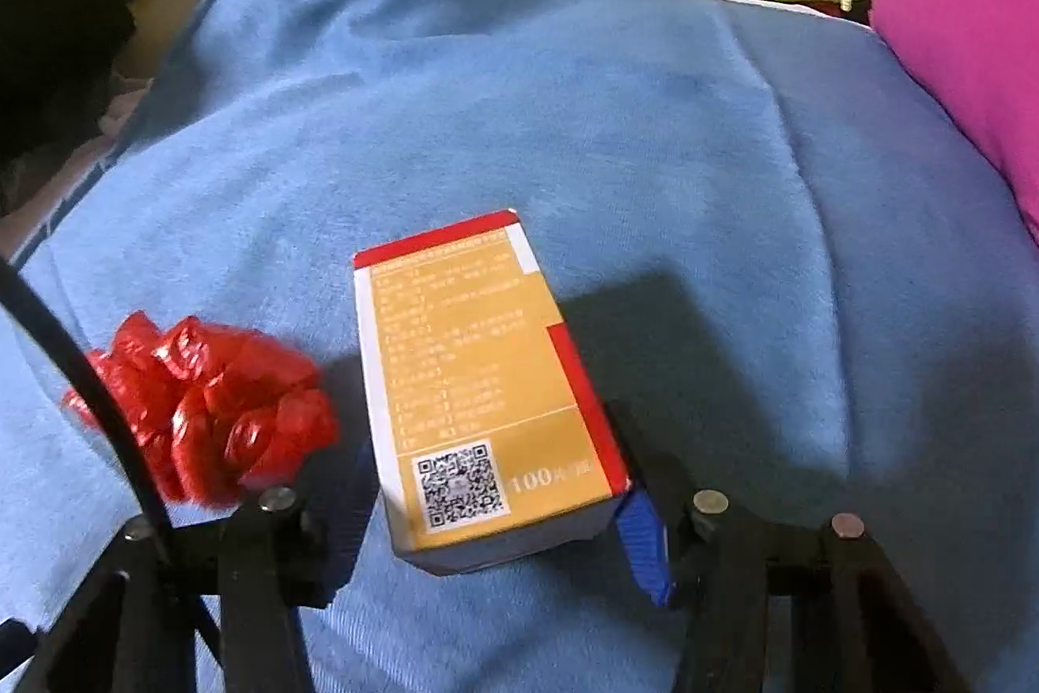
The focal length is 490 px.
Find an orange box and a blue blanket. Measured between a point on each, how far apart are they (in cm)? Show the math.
Orange box: pixel (499, 458), depth: about 9.0 cm
Blue blanket: pixel (780, 254), depth: about 16.3 cm
Gap in the image plane: about 11.9 cm
Depth gap = 16.3 - 9.0 = 7.3 cm
Distance = sqrt(gap in the image plane^2 + depth gap^2) = sqrt(11.9^2 + 7.3^2) = 14.0 cm
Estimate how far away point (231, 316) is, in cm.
18.9
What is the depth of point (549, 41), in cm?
31.3
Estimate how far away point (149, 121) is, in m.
0.350
